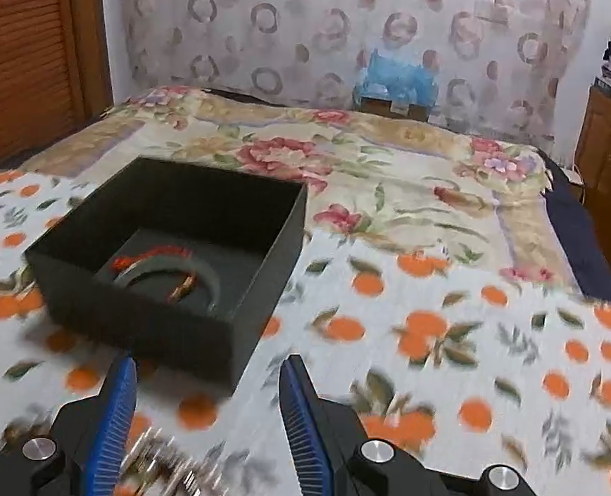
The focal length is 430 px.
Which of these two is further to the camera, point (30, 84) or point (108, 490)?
point (30, 84)

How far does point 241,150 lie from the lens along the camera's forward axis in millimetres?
1142

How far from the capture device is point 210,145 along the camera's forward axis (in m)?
1.156

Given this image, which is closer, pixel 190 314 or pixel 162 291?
pixel 190 314

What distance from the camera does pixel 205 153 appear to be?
111.3cm

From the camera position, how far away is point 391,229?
86.9cm

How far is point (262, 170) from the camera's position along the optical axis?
103.1cm

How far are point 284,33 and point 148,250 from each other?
1885mm

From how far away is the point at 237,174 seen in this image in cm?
28.4

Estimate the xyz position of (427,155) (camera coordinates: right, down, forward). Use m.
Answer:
(0.360, -0.261, 1.203)

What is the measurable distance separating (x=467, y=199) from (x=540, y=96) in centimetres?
118.4

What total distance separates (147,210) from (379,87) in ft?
5.729

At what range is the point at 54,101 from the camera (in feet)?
3.588

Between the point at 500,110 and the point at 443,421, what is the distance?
1.977 meters

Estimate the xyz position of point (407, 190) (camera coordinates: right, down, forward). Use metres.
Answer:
(0.248, -0.137, 1.021)

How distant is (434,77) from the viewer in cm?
186.8

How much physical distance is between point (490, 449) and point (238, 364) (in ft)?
0.465

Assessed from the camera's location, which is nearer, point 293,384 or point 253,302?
point 293,384

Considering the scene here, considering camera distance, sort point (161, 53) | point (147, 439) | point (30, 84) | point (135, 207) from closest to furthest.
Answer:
point (147, 439) → point (135, 207) → point (30, 84) → point (161, 53)

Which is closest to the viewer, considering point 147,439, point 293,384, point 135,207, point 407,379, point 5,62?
point 293,384

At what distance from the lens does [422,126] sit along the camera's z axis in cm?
131.6

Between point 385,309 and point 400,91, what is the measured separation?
1.745m

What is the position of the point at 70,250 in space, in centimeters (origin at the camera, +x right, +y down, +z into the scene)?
(-14.3, 0.1, 23.9)
